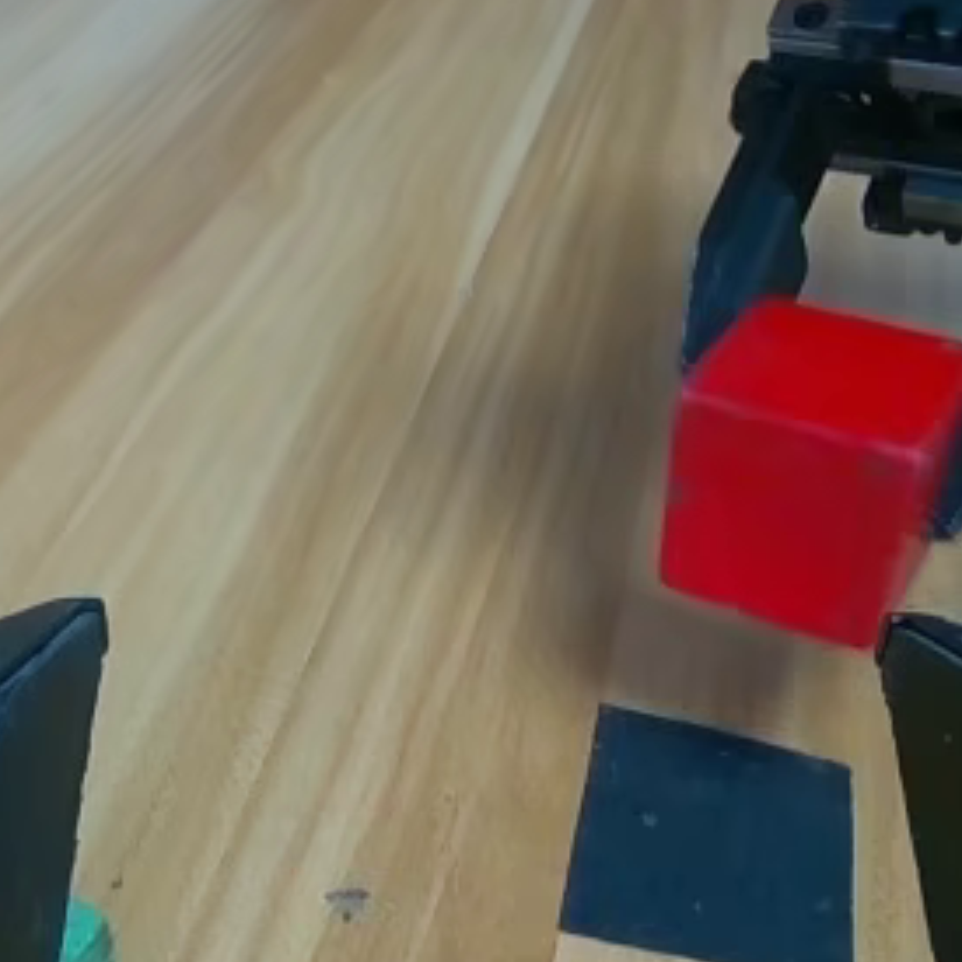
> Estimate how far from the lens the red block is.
20.7 cm
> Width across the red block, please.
4.0 cm
